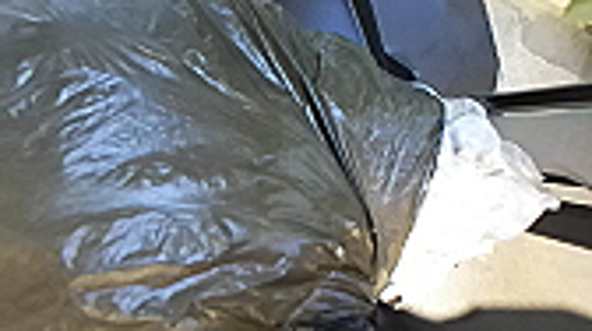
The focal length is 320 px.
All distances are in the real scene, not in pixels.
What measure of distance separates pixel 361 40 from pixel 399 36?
7.1 cm

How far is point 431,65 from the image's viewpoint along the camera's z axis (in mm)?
525

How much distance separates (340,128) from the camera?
0.135 m

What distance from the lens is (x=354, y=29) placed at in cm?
48.8

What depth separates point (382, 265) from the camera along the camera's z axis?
0.137 meters

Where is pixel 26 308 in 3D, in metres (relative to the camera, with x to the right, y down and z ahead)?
(-0.104, 0.055, 0.123)

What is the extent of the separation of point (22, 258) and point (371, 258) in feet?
0.444

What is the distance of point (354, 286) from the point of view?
0.126m

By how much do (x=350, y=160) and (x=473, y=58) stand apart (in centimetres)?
55.4

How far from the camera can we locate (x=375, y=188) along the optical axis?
0.437 feet

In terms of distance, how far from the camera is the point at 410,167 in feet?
0.459

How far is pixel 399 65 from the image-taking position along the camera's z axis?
0.506 m

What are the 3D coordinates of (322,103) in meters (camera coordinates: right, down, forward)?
(0.011, -0.027, 0.138)

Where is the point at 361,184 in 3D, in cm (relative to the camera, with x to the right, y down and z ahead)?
(2.7, 0.8, 13.2)

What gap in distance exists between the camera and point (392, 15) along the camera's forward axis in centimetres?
50.8

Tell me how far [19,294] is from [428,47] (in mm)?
571
